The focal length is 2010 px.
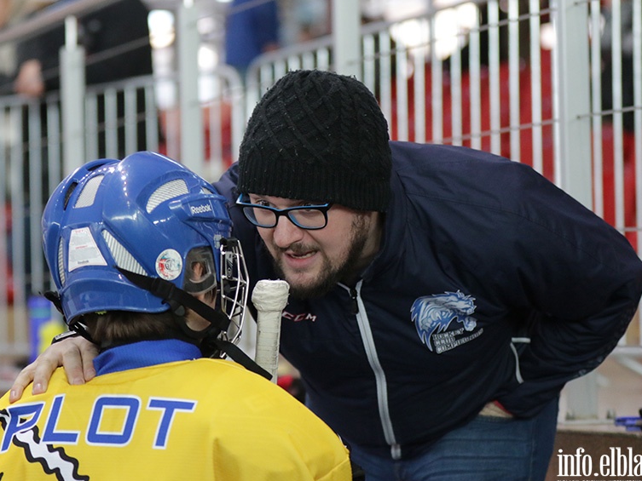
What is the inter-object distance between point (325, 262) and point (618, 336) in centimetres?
96

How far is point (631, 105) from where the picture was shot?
21.7 feet

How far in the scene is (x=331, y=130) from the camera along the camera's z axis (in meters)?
4.41

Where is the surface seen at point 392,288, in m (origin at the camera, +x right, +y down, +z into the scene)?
(0.17, 0.11, 4.75)

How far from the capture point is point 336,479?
3.56 metres

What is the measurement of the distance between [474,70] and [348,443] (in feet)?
7.28

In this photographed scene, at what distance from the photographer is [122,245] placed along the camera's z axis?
12.3 feet

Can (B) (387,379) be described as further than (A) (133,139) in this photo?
No

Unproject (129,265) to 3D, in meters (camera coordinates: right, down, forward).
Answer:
(-0.36, 0.05, 3.76)

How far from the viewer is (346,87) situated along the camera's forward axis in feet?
14.7

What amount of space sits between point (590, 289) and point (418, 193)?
1.55 ft

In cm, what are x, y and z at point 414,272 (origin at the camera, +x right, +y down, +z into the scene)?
(22, 8, 472)

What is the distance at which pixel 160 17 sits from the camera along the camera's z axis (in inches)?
643

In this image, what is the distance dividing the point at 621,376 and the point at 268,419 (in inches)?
234

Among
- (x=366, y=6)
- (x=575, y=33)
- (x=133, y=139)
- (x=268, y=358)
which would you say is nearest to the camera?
(x=268, y=358)

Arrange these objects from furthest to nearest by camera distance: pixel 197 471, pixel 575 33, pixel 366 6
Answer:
pixel 366 6 → pixel 575 33 → pixel 197 471

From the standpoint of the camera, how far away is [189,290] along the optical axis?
3.85 meters

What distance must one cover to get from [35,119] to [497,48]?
393cm

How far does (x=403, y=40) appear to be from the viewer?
7.88 m

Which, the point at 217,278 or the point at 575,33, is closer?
the point at 217,278

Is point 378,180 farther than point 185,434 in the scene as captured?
Yes

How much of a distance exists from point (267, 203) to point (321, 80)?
11.9 inches

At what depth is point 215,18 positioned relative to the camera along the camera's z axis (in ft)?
55.7
